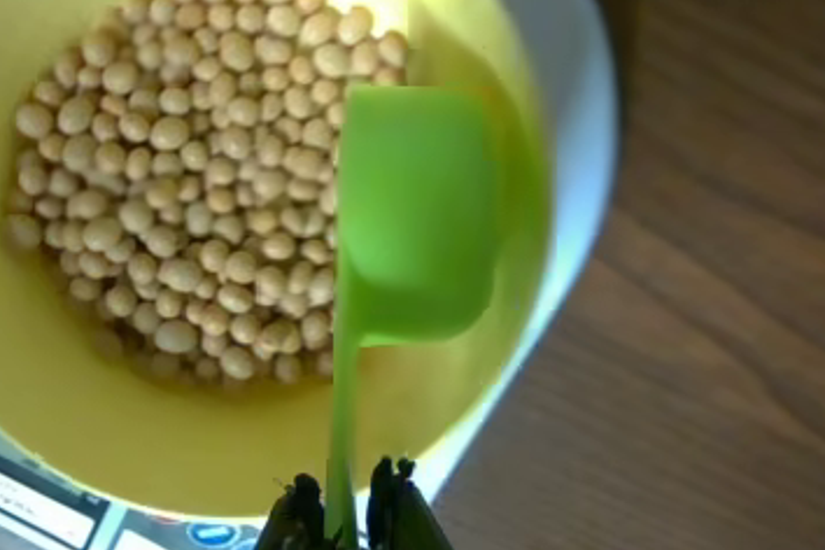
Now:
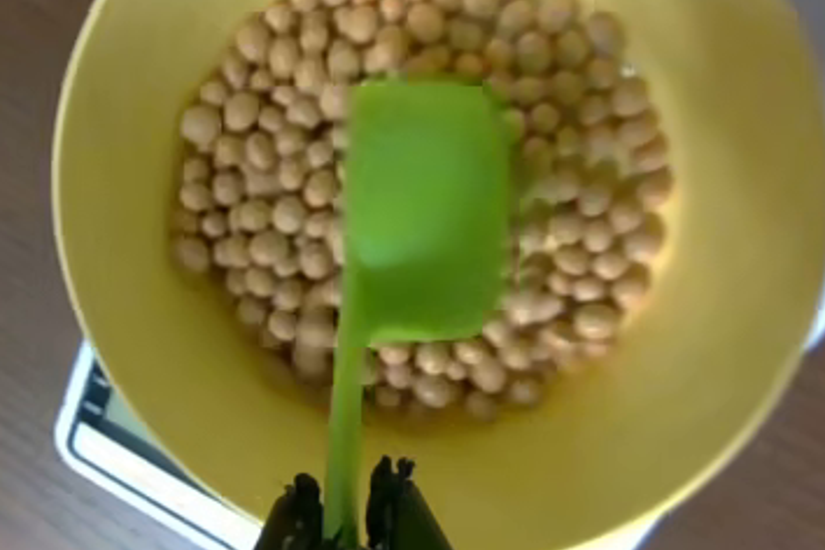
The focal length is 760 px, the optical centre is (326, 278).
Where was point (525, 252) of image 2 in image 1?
[300, 239]
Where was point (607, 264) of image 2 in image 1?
hidden
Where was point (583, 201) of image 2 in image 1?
hidden
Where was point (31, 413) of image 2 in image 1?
out of view
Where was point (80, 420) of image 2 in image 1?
out of view
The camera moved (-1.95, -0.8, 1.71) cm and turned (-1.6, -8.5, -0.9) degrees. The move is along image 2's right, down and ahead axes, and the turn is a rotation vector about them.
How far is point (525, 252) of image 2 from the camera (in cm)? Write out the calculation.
Match in image 1: (300, 239)
Lens distortion: small
Corrected for the turn = (300, 239) rotated by (1.6, 8.5, 0.9) degrees = (414, 218)
Shift in x = 414 - 525 = -111 px
Pixels from centre = 414 - 326 = 88 px
Depth = (focal length * move right - pixels from centre * move ahead) / shift = (760 * (-1.95) - 88 * 1.71) / (-111) = (-1482 - 150.48) / (-111) = -1632.48 / (-111) = 14.7 cm
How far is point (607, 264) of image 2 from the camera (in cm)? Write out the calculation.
Match in image 1: hidden, so can't triangulate
Depth by eye ~ 14.4 cm
